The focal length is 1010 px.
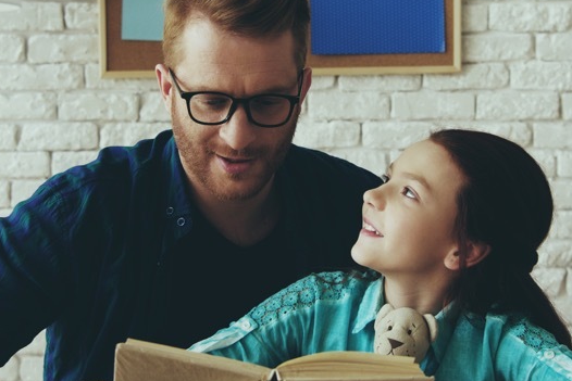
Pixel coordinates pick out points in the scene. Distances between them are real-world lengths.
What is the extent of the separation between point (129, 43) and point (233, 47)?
4.61 feet

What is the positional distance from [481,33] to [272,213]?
4.34 ft

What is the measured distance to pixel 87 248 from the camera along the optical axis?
65.3 inches

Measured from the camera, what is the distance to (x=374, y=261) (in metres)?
1.37

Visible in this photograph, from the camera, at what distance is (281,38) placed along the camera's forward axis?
1.57 m

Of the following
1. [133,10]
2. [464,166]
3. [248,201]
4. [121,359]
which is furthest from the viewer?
[133,10]

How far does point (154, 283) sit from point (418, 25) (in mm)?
1467

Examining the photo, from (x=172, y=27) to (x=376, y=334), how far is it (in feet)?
2.08

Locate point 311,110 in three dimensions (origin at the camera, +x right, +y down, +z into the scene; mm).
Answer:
(74, -233, 2903)

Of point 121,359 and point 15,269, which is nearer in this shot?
point 121,359

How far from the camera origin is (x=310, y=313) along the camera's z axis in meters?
1.44

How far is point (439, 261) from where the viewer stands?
1.39m

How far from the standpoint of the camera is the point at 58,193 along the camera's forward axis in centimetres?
166

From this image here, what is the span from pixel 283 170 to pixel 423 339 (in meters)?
0.59

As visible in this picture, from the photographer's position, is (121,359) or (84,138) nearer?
(121,359)

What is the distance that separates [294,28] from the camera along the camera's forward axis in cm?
161

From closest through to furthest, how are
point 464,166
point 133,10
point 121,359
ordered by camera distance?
point 121,359
point 464,166
point 133,10

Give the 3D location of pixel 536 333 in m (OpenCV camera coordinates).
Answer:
(0.33, 0.19, 1.32)

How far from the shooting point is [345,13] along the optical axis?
2877mm

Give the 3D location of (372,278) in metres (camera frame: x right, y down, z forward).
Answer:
(0.13, 0.13, 1.50)

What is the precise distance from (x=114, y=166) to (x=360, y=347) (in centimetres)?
56

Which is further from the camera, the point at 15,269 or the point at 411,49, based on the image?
the point at 411,49

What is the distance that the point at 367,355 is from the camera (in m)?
1.08
